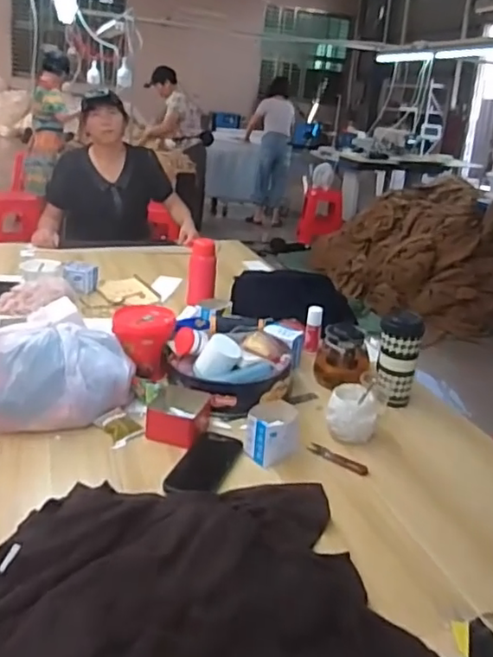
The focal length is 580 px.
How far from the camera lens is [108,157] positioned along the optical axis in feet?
7.87

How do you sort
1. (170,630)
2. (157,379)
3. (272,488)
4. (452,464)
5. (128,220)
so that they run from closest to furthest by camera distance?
(170,630), (272,488), (452,464), (157,379), (128,220)

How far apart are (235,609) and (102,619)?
0.483ft

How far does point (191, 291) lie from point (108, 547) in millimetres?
1033

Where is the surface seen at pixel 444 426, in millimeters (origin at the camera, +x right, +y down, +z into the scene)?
(404, 179, 1219)

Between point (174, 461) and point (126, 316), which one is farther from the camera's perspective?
point (126, 316)

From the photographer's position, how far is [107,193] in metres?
2.44

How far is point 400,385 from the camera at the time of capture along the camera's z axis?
1274mm

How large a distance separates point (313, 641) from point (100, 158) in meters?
2.12

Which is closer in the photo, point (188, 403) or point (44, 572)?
point (44, 572)

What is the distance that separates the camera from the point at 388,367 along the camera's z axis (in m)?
1.26

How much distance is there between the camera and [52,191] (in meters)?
2.52

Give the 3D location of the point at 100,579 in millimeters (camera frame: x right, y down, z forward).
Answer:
(-169, 278, 747)

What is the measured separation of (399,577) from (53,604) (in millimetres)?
446

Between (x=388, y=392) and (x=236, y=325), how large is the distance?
0.36m

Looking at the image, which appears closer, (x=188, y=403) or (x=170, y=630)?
(x=170, y=630)

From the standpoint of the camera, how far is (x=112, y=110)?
2.29 metres

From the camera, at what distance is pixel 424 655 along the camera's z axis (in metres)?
0.73

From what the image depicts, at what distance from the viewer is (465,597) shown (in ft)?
2.72

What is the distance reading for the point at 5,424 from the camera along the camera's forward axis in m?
1.04

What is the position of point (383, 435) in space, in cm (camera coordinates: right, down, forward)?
(25.9, 18.1, 113.1)

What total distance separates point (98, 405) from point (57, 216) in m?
1.65

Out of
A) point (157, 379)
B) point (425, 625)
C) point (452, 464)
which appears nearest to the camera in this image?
point (425, 625)
